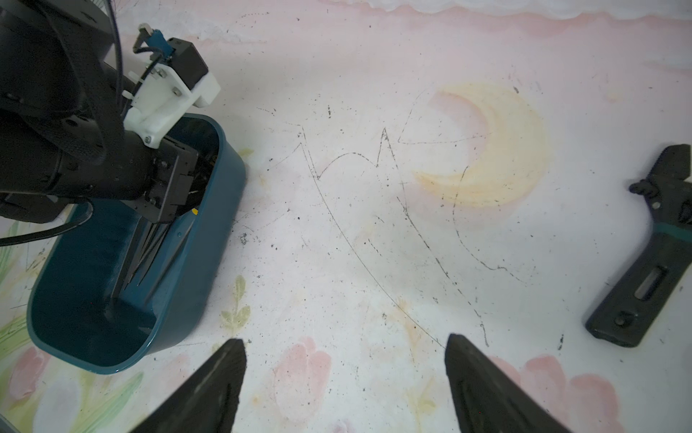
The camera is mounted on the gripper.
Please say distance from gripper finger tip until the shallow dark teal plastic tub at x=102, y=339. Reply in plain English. 11.9 inches.
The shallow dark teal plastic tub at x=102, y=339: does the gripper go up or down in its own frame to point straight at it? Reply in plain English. Move the gripper down.
